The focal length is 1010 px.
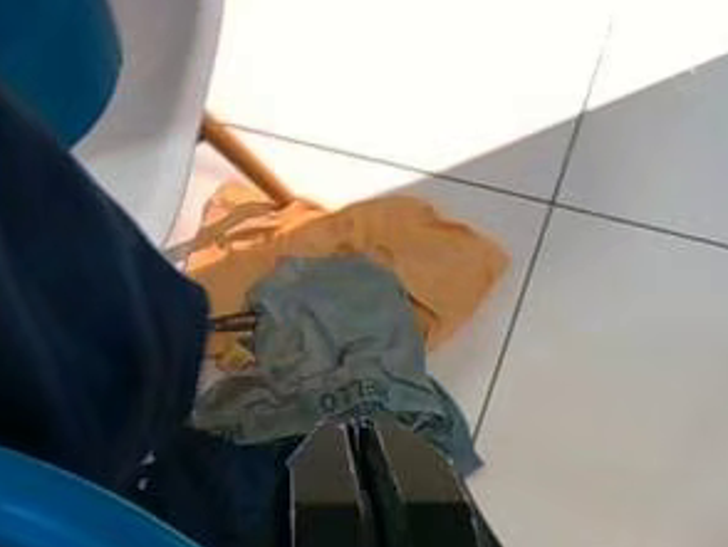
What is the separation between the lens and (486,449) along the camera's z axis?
993 millimetres

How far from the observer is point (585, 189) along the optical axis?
1.145 meters

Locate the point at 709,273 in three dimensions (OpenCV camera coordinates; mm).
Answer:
(355, 0, 1078)

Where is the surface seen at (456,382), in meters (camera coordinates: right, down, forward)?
(0.091, 0.110, 1.029)

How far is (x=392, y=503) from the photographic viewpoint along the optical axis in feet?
0.275

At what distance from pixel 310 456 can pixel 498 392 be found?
3.109ft

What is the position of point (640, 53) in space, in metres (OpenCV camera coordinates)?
(0.326, -0.264, 1.246)

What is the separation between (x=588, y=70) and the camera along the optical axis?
123.6 centimetres

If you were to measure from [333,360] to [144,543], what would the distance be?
93.3 cm

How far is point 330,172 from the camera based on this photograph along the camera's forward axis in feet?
3.847

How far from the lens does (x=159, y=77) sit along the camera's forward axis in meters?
0.689

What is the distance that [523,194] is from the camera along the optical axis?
1147 mm

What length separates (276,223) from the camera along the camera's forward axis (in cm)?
111.9

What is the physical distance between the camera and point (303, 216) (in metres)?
1.124
